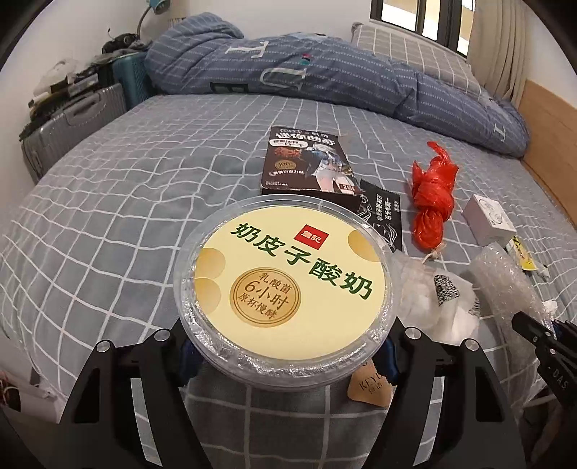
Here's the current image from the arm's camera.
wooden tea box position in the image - Not found.
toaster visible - N.
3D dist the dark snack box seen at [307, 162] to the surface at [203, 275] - 16.8 cm.
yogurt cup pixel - [285, 281]
